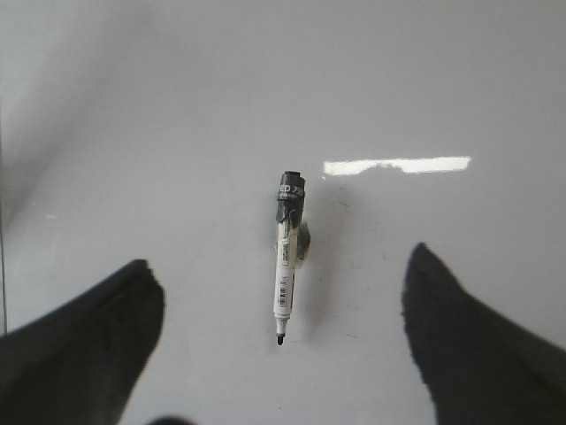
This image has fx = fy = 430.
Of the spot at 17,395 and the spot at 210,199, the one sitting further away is the spot at 210,199.
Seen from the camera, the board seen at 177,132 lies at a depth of 369 millimetres.
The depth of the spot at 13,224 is 373 millimetres.
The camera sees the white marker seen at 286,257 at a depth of 333 millimetres.
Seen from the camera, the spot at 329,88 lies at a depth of 363 millimetres.
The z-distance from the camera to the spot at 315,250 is 360 millimetres.
